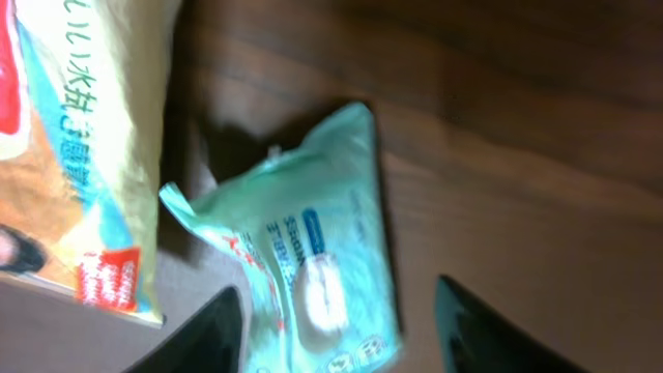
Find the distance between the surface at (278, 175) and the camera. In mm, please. approx. 119 mm
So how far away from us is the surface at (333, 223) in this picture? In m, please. approx. 0.127 m
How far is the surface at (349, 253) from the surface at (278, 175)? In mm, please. approx. 42 mm
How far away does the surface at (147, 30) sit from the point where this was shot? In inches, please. approx. 3.2 in
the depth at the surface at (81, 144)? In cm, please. approx. 8.3 cm
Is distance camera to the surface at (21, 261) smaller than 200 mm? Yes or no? yes
